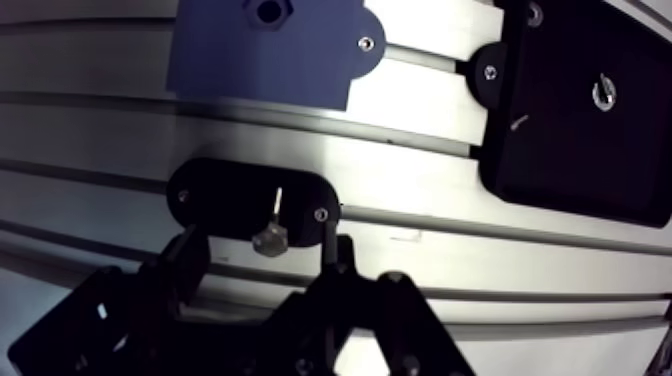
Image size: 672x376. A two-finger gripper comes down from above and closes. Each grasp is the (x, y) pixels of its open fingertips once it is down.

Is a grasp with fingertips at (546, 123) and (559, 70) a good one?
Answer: No

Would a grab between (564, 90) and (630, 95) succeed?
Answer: No

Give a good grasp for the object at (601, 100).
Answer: [[588, 136], [611, 53]]

